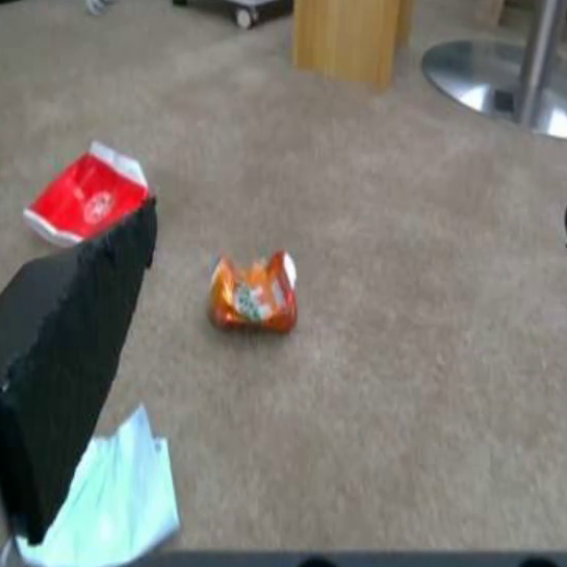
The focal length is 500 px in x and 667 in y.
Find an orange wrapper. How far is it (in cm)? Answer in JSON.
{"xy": [254, 292], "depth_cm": 56.1}
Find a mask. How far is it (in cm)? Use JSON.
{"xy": [103, 493], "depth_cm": 38.9}
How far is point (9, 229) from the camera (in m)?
0.63
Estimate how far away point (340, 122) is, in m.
0.97
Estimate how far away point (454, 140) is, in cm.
95.7
